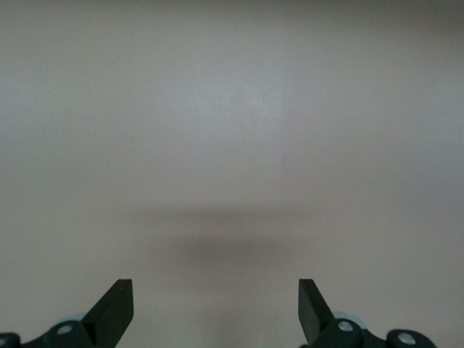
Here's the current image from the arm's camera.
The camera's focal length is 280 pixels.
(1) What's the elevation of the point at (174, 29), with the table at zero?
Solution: Relative to the table, the height of the point at (174, 29) is 0.000 m.
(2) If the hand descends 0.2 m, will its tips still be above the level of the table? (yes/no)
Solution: Yes
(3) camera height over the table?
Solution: The camera is 0.604 m above the table.
